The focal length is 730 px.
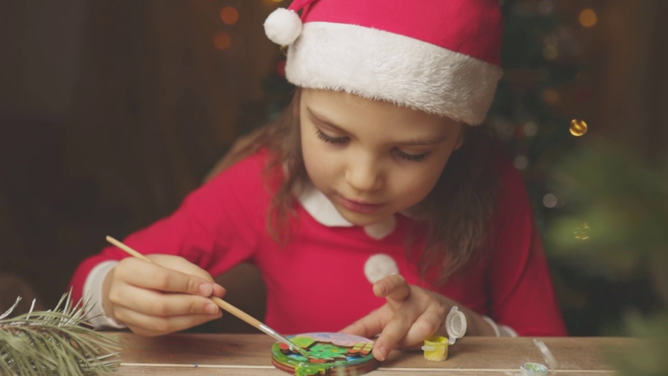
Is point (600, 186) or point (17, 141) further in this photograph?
point (17, 141)

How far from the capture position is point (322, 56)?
1032 mm

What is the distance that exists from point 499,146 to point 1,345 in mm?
1051

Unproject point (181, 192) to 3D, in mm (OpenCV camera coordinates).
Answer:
(-593, 18, 2809)

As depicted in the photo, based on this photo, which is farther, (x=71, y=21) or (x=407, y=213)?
(x=71, y=21)

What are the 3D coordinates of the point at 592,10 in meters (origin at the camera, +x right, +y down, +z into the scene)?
(1.00, -0.69, 2.90)

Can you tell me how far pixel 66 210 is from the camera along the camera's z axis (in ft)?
8.22

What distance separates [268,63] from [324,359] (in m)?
2.23

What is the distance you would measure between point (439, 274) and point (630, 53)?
2.02 m

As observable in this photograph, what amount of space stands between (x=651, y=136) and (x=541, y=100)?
133 cm

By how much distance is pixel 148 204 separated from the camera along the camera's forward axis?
2.70 metres

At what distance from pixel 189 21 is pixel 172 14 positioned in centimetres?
7

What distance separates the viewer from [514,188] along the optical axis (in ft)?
4.69

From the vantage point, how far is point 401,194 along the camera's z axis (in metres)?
1.08

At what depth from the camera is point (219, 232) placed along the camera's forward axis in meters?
1.39

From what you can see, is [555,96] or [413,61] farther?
[555,96]

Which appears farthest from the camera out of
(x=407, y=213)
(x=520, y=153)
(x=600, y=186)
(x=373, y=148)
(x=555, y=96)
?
(x=555, y=96)

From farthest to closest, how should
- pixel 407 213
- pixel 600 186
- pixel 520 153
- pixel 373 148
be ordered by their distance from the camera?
pixel 520 153 > pixel 407 213 > pixel 373 148 > pixel 600 186

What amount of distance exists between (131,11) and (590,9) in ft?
5.79

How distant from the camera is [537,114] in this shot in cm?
189

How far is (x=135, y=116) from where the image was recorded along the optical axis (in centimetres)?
278

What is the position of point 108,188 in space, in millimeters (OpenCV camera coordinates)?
(-824, 1, 2614)

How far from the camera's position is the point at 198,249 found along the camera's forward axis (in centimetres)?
137
